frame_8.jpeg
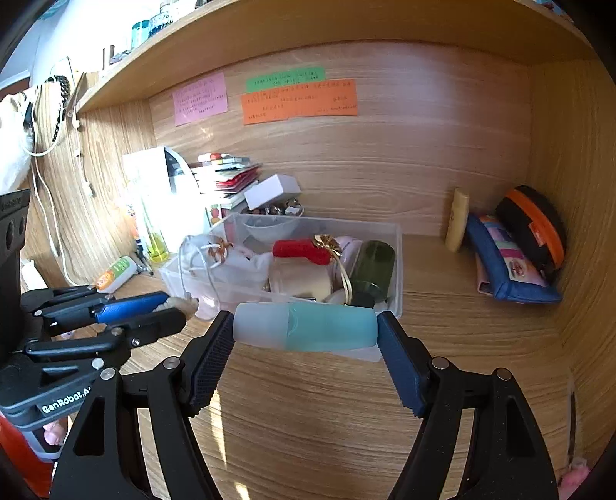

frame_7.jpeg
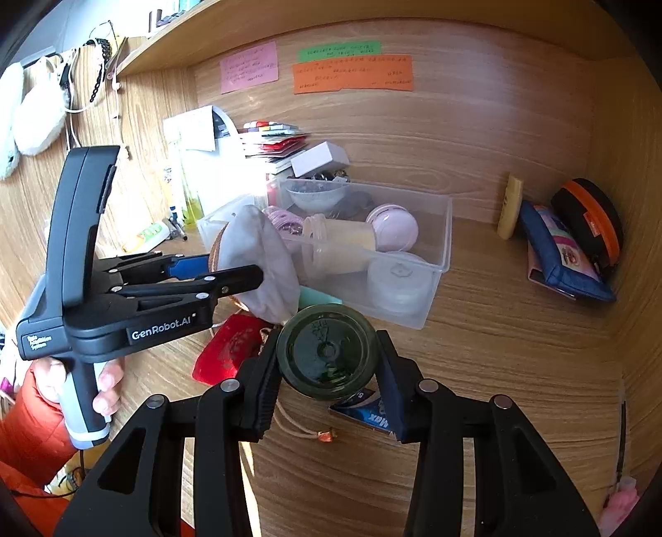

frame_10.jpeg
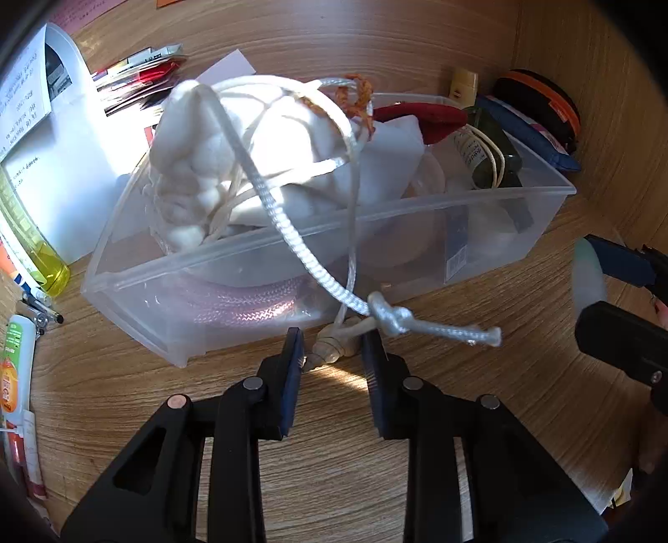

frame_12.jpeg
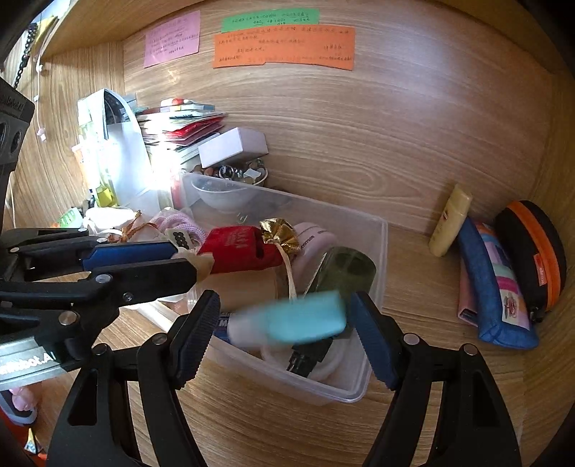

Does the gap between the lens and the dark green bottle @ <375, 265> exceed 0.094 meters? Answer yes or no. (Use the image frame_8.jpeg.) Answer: Yes.
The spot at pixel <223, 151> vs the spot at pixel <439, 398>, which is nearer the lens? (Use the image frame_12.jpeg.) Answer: The spot at pixel <439, 398>.
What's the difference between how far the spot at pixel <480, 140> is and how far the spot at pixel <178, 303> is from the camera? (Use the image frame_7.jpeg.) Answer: About 0.20 meters.
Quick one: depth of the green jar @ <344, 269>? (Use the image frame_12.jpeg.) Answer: About 0.14 meters.
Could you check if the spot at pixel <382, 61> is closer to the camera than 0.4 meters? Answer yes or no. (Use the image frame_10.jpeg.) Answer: Yes.
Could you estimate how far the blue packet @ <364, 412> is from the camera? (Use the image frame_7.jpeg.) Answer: About 0.16 meters.
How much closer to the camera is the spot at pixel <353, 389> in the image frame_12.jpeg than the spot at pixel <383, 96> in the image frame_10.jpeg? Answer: 0.10 meters.
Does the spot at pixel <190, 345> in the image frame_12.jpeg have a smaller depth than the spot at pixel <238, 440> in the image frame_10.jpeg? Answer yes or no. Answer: No.
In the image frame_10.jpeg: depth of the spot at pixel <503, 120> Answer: About 0.25 meters.
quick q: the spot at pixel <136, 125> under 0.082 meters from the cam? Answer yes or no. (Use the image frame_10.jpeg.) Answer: No.
